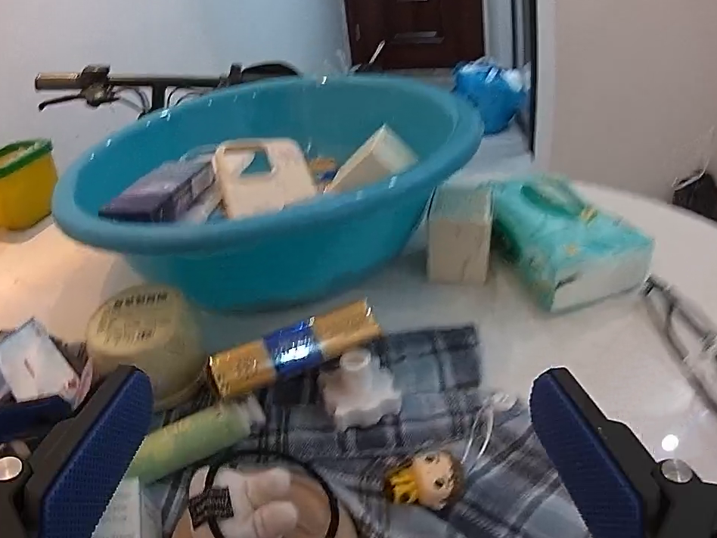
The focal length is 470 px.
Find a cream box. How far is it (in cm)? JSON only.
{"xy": [458, 232], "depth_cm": 30.1}
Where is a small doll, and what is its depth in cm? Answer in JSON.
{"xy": [424, 478], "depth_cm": 17.6}
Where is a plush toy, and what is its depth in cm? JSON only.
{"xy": [250, 505], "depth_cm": 15.6}
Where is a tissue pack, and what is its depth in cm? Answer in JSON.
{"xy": [568, 240], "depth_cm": 27.2}
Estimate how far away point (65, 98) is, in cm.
68.4
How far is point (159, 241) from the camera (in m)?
0.22
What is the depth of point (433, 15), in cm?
361.8
